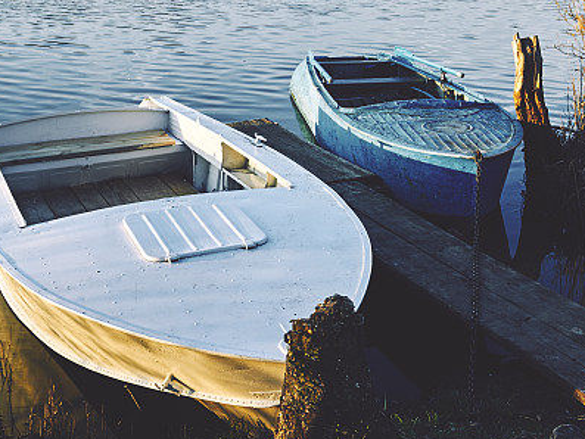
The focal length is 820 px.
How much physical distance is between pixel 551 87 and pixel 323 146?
463 cm

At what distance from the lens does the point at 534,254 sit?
26.4ft

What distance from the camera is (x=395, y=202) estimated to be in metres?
7.93

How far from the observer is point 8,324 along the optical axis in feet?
22.4

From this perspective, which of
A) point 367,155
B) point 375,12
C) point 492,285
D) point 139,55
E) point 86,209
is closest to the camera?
point 492,285

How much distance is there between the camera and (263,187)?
21.6 ft

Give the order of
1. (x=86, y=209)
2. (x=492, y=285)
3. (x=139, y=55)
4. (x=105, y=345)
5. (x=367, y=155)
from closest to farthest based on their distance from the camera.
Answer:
(x=105, y=345) → (x=492, y=285) → (x=86, y=209) → (x=367, y=155) → (x=139, y=55)

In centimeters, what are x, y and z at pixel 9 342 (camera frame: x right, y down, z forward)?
(-211, 91, 656)

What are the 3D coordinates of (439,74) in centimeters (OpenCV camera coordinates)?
(185, -182, 1012)

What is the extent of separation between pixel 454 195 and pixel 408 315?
1745 millimetres

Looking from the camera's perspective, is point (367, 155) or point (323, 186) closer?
point (323, 186)

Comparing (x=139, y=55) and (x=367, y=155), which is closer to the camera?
(x=367, y=155)

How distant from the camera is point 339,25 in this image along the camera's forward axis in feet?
60.1

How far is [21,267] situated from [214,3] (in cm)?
1657

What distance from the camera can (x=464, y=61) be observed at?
14868 mm

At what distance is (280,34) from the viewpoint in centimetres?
1771

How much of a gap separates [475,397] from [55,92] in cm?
1049

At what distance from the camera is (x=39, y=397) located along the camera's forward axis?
5.93 m

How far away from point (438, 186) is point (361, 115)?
137cm

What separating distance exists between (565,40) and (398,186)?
29.7 ft

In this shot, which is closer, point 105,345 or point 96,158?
point 105,345

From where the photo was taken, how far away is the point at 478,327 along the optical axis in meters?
5.50

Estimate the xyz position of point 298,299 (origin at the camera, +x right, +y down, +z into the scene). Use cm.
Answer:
(4, 45, 476)
